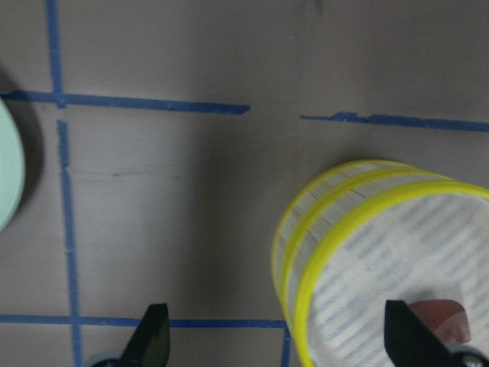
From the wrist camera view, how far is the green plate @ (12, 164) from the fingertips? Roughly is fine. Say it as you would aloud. Three hundred sixty millimetres.
